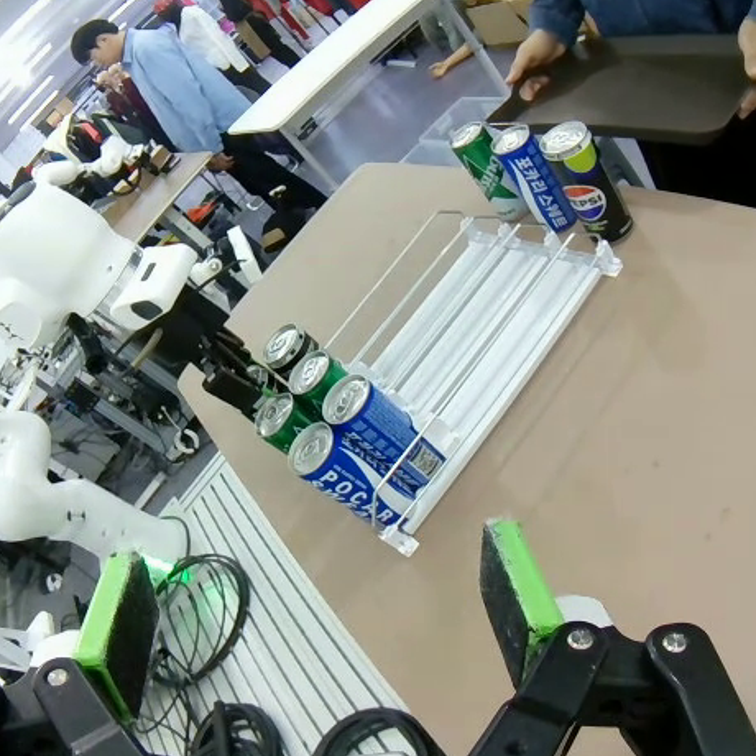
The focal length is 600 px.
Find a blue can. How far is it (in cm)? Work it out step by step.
Pixel: (319, 456)
Endpoints: (331, 497), (363, 461)
Size in the image = sqrt((363 - 331)^2 + (497 - 461)^2) = 48 px
Physical size: about 4.3 cm
Distance from the camera = focal length * physical size / size in the image = 600 * 4.3 / 48 = 53.8 cm
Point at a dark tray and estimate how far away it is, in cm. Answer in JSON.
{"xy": [666, 89], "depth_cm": 61.9}
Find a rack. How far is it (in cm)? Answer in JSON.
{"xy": [451, 349], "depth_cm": 68.2}
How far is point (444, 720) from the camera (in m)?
0.441
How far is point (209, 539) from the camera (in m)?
1.033
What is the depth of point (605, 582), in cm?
42.7
